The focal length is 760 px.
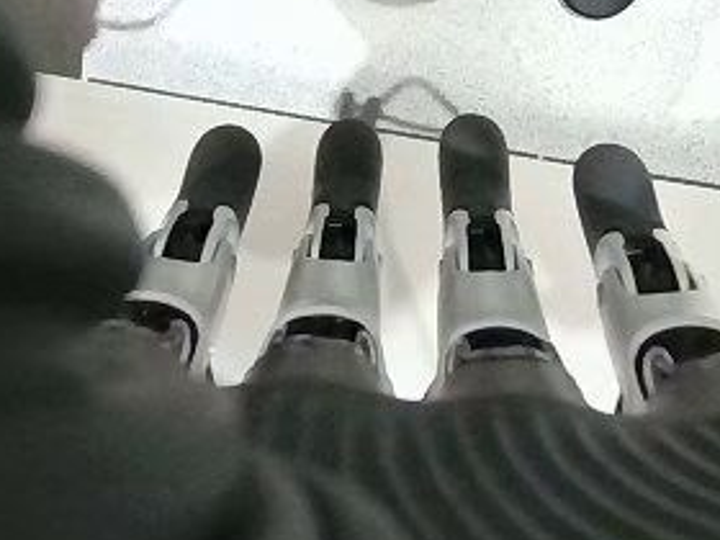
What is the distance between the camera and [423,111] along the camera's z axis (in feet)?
1.842

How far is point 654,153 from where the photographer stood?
21.45 inches

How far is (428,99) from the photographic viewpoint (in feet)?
1.832

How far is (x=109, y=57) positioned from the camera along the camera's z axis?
59.6 centimetres

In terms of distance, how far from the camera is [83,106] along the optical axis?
469mm

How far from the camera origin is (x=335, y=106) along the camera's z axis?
0.573 metres

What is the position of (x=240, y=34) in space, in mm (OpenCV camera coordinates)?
(-92, -181, 568)

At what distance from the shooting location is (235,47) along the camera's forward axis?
1.877 ft

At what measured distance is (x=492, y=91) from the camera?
549 millimetres

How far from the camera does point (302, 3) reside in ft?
1.809
